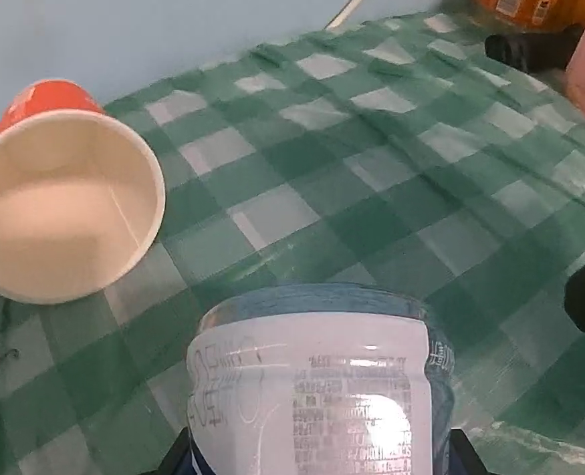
what is distance of the orange paper cup seen at (56,204) to the camera
Answer in meters. A rough figure will do. Digits only.
0.20
Guess how far pixel (492,61) is from the lens. Answer in meters. A rough figure will do. Digits only.
0.31
What's the distance from my viewpoint to pixel (1,446), in meters? A rough figure will do. Digits only.
0.13
Which is nearer to the camera, would you say: pixel (186,81) or pixel (112,231)?
pixel (112,231)
How far is pixel (417,397) from me, looking through this camera, in meters? A rough figure will do. Digits only.
0.07
